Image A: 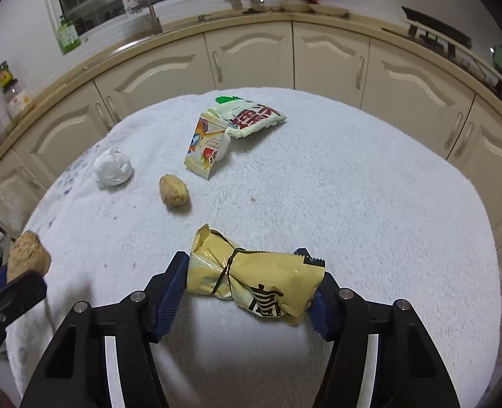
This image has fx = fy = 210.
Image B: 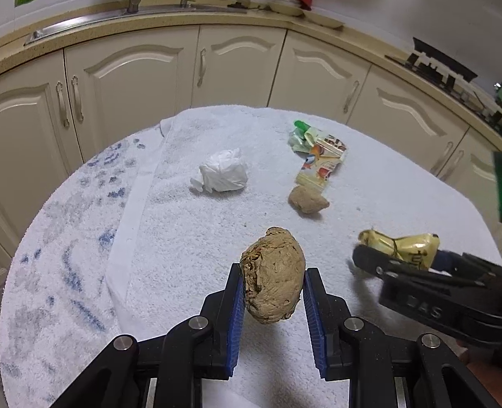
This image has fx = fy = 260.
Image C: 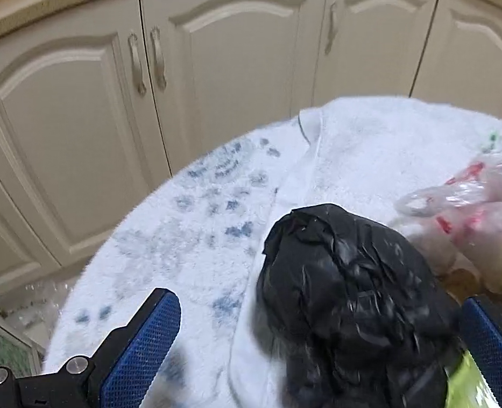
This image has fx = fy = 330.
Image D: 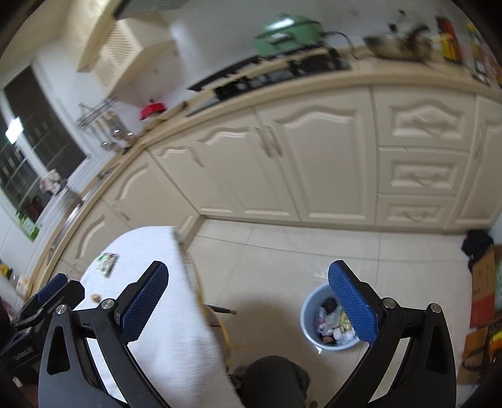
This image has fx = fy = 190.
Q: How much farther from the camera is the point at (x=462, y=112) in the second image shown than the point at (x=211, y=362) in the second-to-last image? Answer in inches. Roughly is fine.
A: 17 inches.
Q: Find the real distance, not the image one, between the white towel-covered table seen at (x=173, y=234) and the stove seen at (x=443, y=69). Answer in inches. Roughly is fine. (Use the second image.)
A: Approximately 41 inches.
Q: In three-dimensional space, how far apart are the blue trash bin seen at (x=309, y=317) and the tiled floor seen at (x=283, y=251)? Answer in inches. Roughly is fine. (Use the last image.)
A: Approximately 19 inches.
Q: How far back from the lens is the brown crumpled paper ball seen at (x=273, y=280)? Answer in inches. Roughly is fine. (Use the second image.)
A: Approximately 4 inches.
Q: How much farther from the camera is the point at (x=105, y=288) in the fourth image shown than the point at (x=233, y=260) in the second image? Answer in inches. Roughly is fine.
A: 6 inches.
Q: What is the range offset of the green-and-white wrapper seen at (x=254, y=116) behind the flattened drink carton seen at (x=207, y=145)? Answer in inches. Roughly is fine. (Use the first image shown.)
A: Approximately 1 inch.
